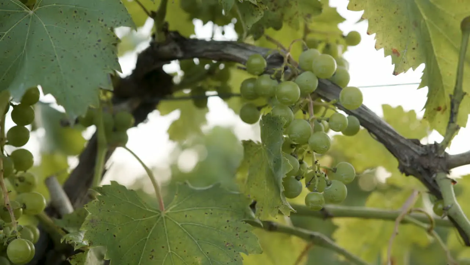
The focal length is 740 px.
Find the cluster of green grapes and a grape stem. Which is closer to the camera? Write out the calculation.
Cluster of green grapes: pixel (303, 125), depth: about 42.9 cm
Grape stem: pixel (151, 179), depth: about 49.0 cm
Compare the depths: 42.9 < 49.0
Closer: cluster of green grapes
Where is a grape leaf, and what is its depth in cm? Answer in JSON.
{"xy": [172, 226], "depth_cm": 45.4}
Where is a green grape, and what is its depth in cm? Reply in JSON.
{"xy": [32, 202], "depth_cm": 45.3}
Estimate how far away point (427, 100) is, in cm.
47.7
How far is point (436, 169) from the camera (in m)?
0.449
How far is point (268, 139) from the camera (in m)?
0.435
